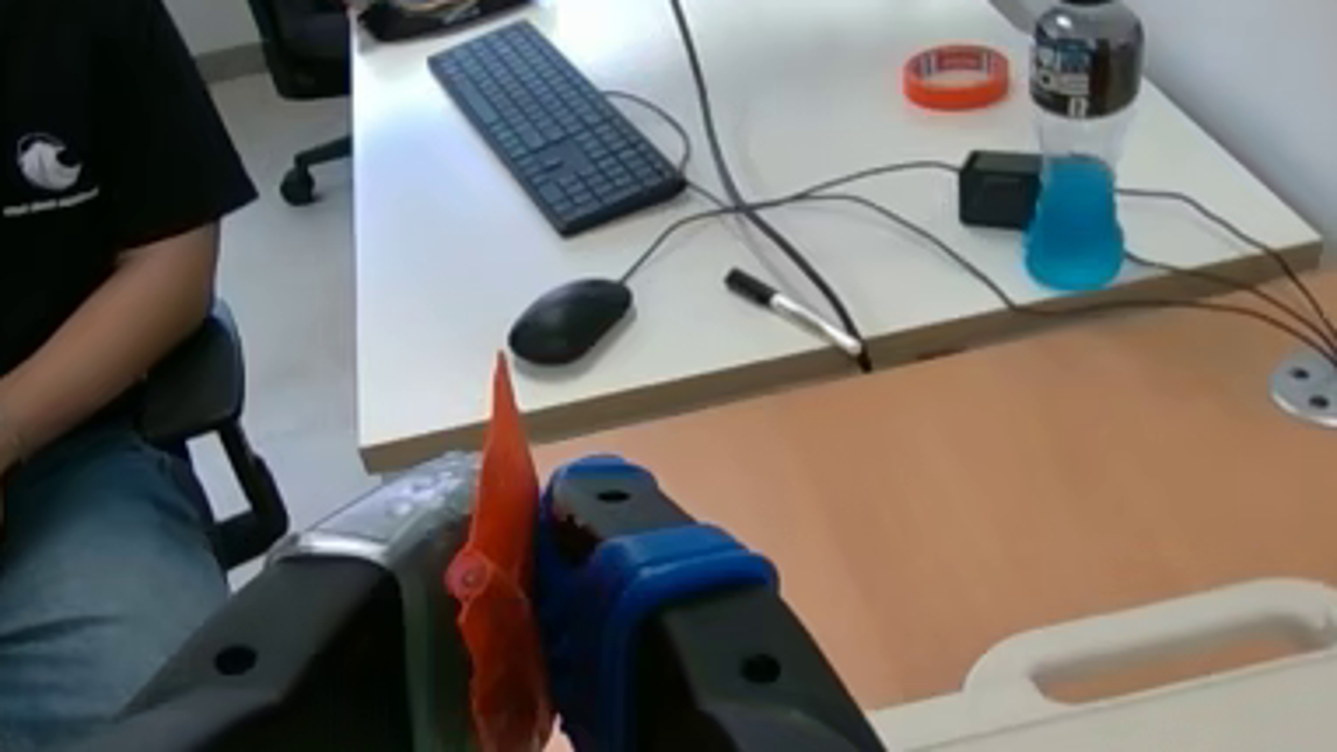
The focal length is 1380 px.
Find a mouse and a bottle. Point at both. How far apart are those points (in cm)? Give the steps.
Mouse: at (575, 313), depth ≈ 97.9 cm
Bottle: at (1090, 40), depth ≈ 84.6 cm
Offset in the image plane ≈ 36.2 cm
Depth offset = 97.9 − 84.6 = 13.3 cm
Straight-line distance = √(offset in the image plane² + depth offset²) = √(36.2² + 13.3²) = 38.6 cm
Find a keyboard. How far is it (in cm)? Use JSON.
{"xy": [561, 138], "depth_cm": 120.5}
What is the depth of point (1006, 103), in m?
1.18
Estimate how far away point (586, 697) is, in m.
0.11
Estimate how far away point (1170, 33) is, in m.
1.16
